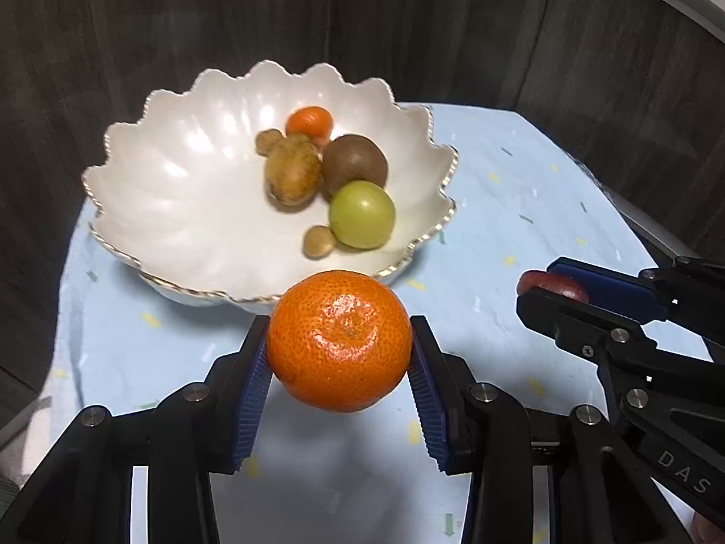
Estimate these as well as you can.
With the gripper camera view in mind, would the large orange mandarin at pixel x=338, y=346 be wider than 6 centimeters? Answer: nope
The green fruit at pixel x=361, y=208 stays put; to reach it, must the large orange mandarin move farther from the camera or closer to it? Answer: farther
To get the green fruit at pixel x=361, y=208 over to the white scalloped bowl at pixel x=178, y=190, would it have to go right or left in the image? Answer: left
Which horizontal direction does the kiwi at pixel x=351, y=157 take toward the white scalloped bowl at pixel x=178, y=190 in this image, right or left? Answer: left
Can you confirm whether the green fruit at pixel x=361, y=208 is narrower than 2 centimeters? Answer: nope
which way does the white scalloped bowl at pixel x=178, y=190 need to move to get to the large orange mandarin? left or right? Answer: right
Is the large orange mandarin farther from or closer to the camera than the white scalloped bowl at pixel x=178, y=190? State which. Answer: closer
